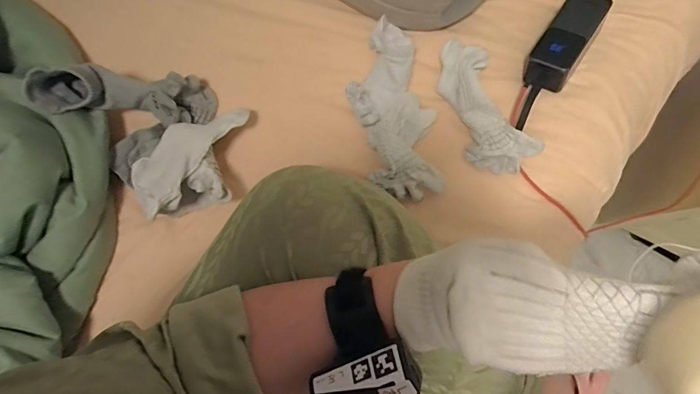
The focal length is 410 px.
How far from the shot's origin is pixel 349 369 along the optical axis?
0.27 m

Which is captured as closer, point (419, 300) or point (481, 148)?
point (419, 300)

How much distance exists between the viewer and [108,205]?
0.51 meters

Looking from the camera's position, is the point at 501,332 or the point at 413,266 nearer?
the point at 501,332

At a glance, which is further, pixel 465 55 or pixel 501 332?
pixel 465 55

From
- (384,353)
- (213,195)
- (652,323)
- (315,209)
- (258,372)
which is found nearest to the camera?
(652,323)

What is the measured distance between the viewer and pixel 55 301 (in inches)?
19.53

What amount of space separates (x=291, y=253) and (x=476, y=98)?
32.7 cm

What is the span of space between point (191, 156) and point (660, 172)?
0.87 metres

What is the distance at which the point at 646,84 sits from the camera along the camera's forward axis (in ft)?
1.89

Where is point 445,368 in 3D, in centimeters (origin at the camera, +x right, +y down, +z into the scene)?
(10.0, 17.8, 42.5)

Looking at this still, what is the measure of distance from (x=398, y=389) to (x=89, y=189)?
44.1 centimetres

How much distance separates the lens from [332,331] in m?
0.29

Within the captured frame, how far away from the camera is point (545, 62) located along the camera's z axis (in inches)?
20.43

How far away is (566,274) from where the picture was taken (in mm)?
221

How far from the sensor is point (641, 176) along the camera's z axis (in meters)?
0.83

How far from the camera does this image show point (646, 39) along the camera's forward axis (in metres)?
0.56

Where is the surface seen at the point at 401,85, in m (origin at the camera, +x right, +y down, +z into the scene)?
(0.067, -0.146, 0.537)

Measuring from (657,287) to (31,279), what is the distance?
0.57 meters

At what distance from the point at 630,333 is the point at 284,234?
250mm

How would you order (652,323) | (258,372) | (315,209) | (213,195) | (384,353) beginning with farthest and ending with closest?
(213,195), (315,209), (258,372), (384,353), (652,323)

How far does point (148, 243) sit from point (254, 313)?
0.920 ft

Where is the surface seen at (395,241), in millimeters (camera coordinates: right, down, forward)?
(43, 41, 380)
